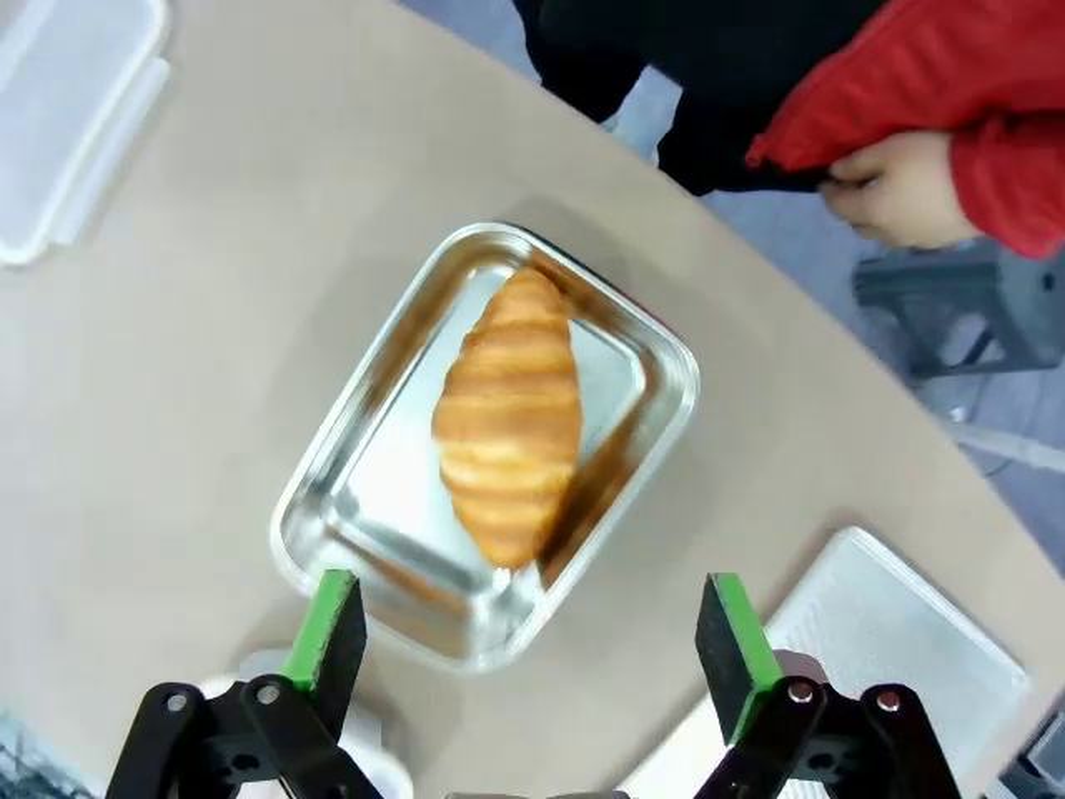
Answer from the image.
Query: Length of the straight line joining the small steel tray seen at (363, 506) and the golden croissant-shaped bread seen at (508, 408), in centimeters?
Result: about 10.4 centimeters
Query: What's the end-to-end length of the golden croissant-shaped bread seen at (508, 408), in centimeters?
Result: about 12.1 centimeters
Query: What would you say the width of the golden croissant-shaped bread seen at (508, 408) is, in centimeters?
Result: about 6.4 centimeters
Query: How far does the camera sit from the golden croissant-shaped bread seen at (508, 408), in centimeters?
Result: about 25.5 centimeters
